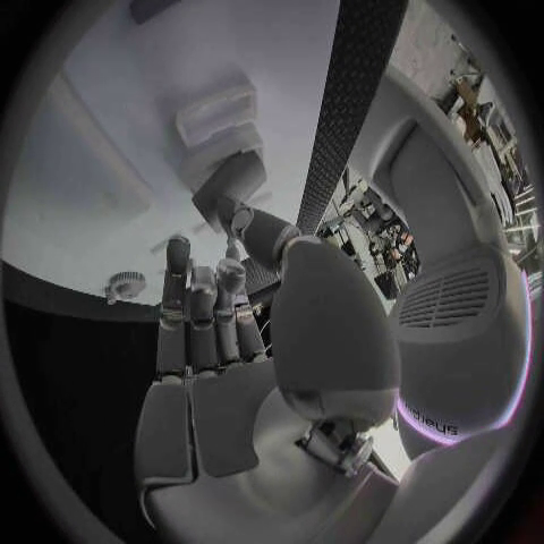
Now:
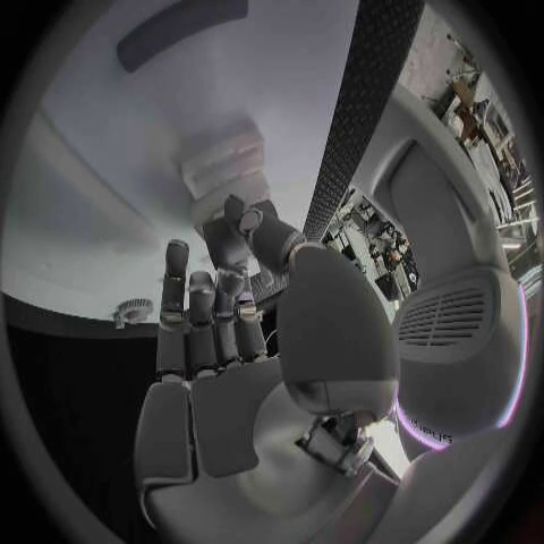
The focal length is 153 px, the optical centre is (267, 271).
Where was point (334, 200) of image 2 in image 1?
[332, 179]
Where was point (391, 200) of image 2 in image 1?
[391, 186]
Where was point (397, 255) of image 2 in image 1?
[396, 254]
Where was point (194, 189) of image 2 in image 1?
[189, 146]
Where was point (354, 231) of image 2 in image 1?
[354, 228]
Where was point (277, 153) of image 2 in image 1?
[271, 116]
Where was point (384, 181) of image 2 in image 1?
[383, 167]
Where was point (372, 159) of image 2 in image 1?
[370, 142]
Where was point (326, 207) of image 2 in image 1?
[324, 187]
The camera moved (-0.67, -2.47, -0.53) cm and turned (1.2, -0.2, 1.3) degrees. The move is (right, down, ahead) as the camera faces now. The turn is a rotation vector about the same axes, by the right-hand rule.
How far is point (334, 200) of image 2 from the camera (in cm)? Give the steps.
Match in image 1: (332, 179)
Lens distortion: too large to triangulate
Depth ≈ 23.0 cm
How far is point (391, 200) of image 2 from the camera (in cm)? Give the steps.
Match in image 1: (391, 186)
Lens distortion: too large to triangulate
Depth ≈ 25.0 cm
